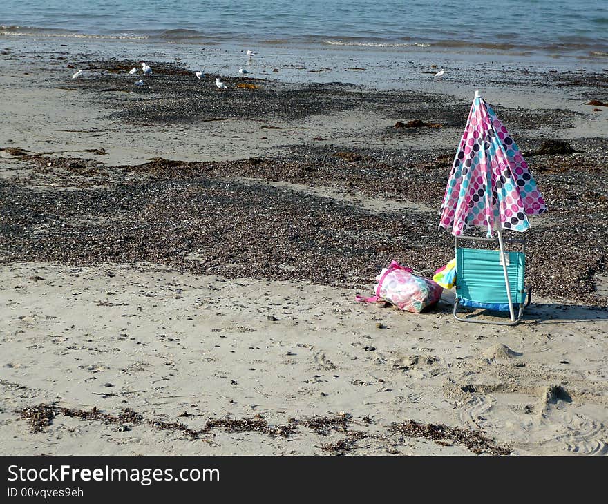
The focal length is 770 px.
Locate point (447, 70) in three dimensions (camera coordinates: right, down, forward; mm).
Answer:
(4785, -6076, 25828)

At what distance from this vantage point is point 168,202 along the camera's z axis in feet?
33.8

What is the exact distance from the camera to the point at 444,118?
1681 centimetres

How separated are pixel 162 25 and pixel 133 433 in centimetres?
3669

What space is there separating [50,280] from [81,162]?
5.21 m

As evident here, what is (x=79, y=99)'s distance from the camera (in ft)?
58.5

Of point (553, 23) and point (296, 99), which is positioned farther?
point (553, 23)

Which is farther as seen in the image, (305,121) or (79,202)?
(305,121)

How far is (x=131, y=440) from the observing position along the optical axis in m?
4.73

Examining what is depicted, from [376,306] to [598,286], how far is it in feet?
7.73

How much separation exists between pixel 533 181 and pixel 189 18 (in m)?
36.8

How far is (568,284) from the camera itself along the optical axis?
7.77 metres

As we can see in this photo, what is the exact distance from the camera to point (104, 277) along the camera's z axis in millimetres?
7668

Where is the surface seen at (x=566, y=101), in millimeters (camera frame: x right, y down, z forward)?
(6660, -3835, 19656)

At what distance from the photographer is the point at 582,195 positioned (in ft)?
35.9

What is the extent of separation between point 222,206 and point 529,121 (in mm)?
9285

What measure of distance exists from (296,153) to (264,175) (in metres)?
1.74

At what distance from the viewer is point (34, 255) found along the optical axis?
824 centimetres

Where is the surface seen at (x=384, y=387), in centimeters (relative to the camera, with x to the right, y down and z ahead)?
(58, 98, 559)

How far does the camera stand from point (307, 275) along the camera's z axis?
789 centimetres
